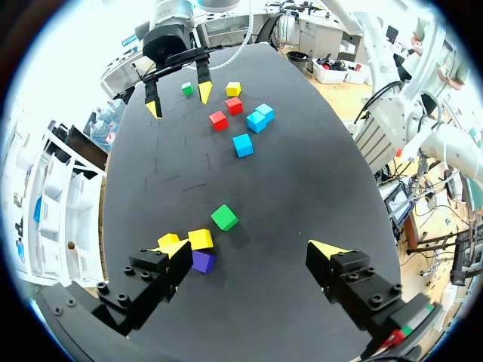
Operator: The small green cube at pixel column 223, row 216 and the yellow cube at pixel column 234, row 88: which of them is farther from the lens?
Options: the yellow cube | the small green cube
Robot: the yellow cube
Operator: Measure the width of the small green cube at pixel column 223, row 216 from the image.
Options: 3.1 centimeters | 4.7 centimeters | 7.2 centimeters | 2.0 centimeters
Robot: 3.1 centimeters
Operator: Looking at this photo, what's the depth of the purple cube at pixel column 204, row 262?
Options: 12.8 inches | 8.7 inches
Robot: 8.7 inches
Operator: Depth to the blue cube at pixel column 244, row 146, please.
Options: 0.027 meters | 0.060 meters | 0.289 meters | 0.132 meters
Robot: 0.289 meters
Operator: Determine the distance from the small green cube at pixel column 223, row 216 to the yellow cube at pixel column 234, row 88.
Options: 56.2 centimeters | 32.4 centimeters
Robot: 32.4 centimeters
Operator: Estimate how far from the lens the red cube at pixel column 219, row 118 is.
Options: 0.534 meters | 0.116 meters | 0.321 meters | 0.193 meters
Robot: 0.321 meters
